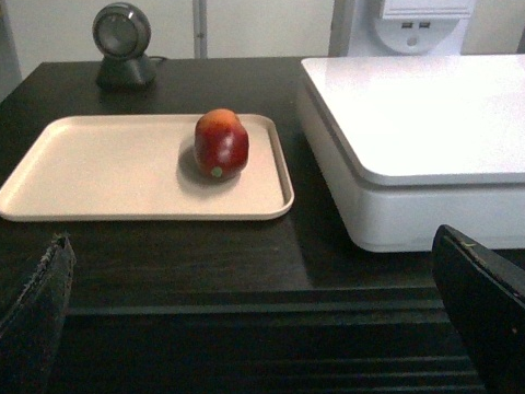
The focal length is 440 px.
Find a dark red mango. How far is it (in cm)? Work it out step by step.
Location: (221, 145)
Endpoints: (194, 144), (248, 144)
Apparent size = 248 - 194 = 54 px
True size ~ 5.9 cm
Distance = focal length * true size / apparent size = 440 * 5.9 / 54 = 48.1 cm
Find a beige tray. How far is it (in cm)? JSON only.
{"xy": [103, 180], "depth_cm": 49.0}
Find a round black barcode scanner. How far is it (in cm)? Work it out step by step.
Location: (121, 47)
Endpoints: (119, 2), (127, 89)
Apparent size = sqrt((127 - 119)**2 + (89 - 2)**2) = 87 px
True size ~ 13.8 cm
Distance = focal length * true size / apparent size = 440 * 13.8 / 87 = 69.8 cm
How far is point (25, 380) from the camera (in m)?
0.080
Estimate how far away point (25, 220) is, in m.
0.429
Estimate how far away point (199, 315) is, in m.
0.344
